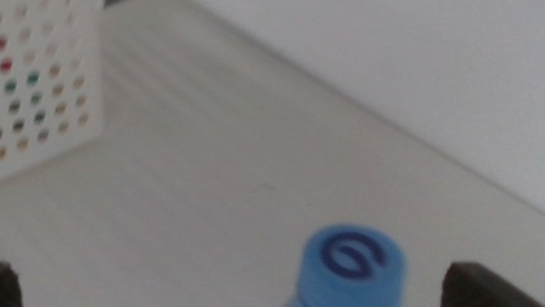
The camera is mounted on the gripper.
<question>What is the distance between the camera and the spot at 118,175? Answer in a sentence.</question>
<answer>I'd say 48.0 centimeters.</answer>
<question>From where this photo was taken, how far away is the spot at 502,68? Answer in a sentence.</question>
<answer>It's roughly 46.2 centimeters from the lens.</answer>
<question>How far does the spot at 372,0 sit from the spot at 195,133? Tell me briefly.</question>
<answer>Somewhere around 16.3 centimeters.</answer>
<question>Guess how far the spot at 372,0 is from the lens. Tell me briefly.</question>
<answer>About 51.7 centimeters.</answer>
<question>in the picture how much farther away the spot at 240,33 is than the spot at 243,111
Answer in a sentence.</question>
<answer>It's 9.6 centimeters farther away.</answer>
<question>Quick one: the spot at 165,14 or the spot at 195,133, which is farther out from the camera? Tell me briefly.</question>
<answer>The spot at 165,14, by depth.</answer>
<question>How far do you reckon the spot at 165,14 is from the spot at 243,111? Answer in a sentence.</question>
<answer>I get 17.4 centimeters.</answer>
